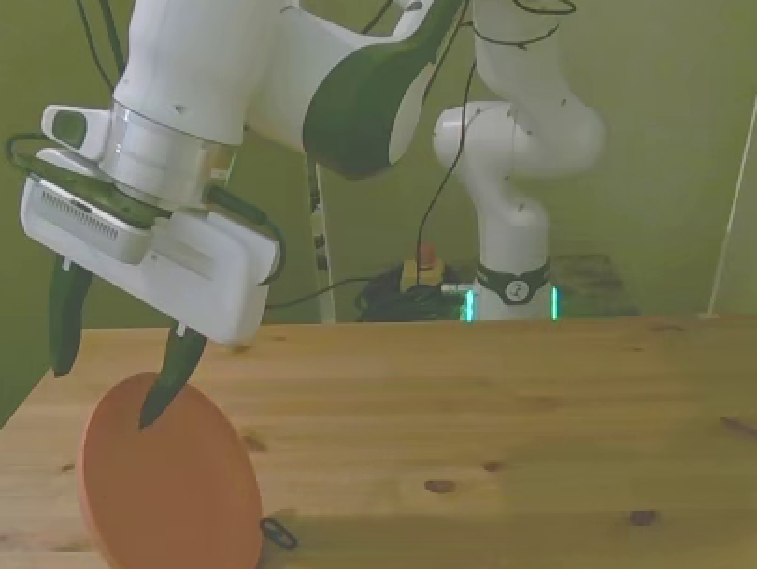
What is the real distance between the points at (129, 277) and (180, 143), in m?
0.109
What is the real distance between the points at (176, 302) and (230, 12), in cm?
18.9
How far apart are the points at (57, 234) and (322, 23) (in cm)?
24.6
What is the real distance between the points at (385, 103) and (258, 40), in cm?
9.3
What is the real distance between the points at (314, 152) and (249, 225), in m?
0.084
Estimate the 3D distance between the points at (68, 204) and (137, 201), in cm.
7.2
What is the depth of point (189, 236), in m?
0.490
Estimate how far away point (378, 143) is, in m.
0.513
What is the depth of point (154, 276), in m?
0.507
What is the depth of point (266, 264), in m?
0.491
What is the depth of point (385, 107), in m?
0.501
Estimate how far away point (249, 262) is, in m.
0.481
